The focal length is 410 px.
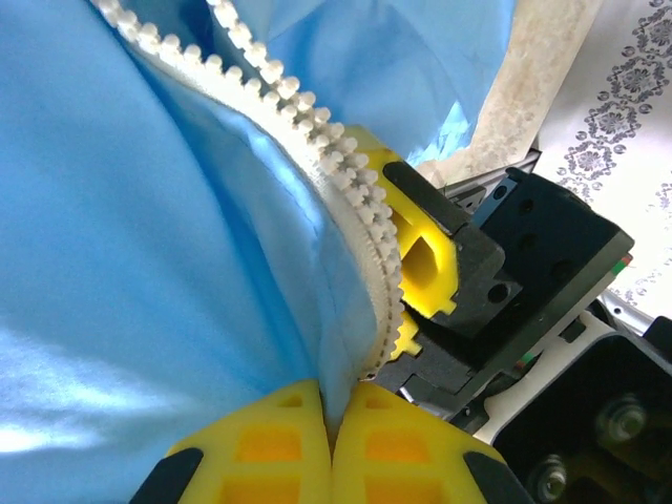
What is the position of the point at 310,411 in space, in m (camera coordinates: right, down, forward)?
(-0.004, 0.029, 0.077)

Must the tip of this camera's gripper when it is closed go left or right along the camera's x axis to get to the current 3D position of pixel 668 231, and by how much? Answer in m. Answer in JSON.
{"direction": "right", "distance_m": 0.488}

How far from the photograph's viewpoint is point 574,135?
629 millimetres

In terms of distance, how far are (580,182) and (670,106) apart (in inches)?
5.62

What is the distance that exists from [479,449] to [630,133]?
0.689 metres

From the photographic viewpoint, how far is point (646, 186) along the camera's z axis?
589mm

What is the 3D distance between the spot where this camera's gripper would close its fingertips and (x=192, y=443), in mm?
36

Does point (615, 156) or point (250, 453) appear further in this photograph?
point (615, 156)

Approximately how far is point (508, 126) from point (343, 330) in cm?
48.5

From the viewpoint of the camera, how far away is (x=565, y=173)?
0.655 meters

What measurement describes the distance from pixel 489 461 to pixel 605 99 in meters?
0.696

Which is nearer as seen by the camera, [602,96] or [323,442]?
[323,442]

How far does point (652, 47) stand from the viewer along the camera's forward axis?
539 mm

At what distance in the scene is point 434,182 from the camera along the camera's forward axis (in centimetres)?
40.8

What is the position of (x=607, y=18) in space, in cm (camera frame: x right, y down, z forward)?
(38.0, -32.4, 55.8)

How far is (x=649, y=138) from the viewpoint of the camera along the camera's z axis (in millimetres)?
569

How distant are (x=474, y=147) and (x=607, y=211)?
13.35 inches

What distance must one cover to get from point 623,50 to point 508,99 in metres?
0.263

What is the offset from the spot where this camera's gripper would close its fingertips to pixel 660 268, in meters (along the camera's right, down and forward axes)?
(0.492, -0.015, 0.512)

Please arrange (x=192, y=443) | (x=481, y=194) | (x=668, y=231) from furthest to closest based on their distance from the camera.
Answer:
1. (x=668, y=231)
2. (x=481, y=194)
3. (x=192, y=443)

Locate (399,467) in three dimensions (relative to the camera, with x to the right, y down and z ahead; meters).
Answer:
(0.010, 0.031, 0.060)

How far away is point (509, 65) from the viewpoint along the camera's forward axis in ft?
1.314

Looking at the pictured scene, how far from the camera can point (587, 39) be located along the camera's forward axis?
581mm

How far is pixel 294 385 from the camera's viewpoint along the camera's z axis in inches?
3.50

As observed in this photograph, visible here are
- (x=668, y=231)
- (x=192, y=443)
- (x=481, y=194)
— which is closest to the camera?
(x=192, y=443)

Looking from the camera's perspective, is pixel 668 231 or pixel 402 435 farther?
pixel 668 231

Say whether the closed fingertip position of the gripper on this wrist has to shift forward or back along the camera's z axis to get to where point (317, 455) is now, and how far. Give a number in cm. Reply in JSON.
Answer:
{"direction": "back", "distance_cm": 3.1}
